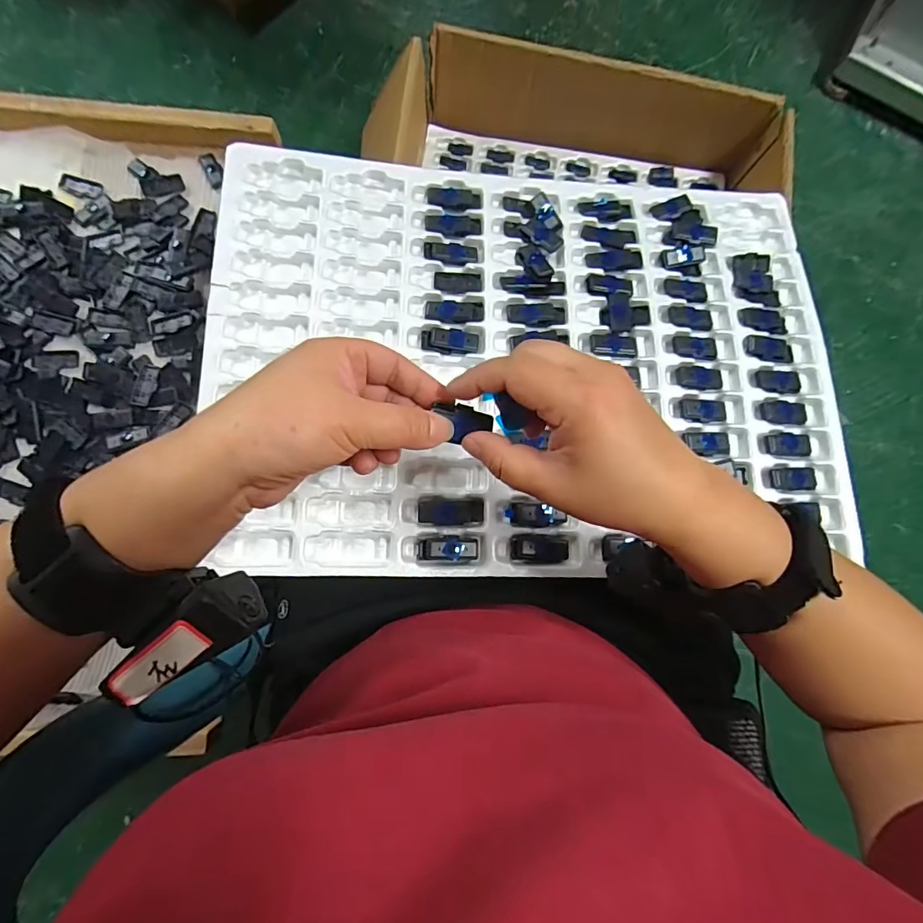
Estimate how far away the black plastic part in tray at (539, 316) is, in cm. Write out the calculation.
Endpoints: (506, 316), (565, 314)
True size ≈ 4.9 cm
Size in pixels = √((565 − 506)² + (316 − 314)²) = 59 px
Focal length ≈ 480 px
Distance = focal length × true size / size in pixels = 480 × 4.9 / 59 = 39.9 cm
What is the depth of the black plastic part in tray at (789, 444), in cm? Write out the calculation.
Endpoints: (762, 444), (810, 444)
True size ≈ 3.8 cm
Size in pixels = 810 − 762 = 48 px
Distance = focal length × true size / size in pixels = 480 × 3.8 / 48 = 38.0 cm
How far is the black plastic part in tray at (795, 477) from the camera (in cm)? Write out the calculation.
Endpoints: (768, 478), (816, 478)
True size ≈ 3.8 cm
Size in pixels = 816 − 768 = 48 px
Distance = focal length × true size / size in pixels = 480 × 3.8 / 48 = 38.0 cm
